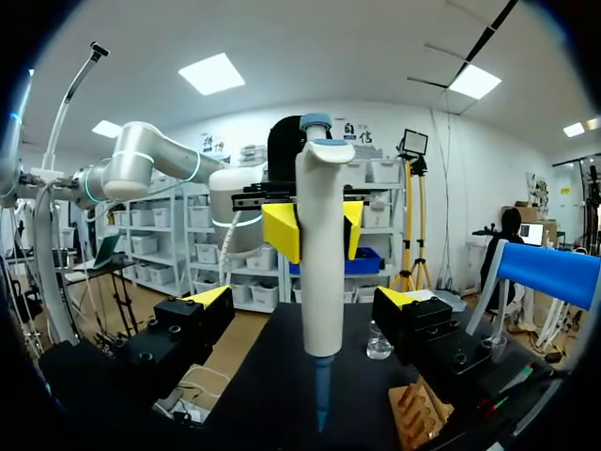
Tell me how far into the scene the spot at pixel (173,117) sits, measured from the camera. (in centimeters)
approximately 231.9 centimeters

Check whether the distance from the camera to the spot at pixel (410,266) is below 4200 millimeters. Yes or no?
yes

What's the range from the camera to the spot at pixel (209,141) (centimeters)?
approximately 252.3 centimeters

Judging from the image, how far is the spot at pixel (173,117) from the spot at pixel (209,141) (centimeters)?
approximately 84.2 centimeters

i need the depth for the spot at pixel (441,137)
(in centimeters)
approximately 212.6 centimeters

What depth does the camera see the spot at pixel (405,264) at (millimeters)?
approximately 1640 millimeters

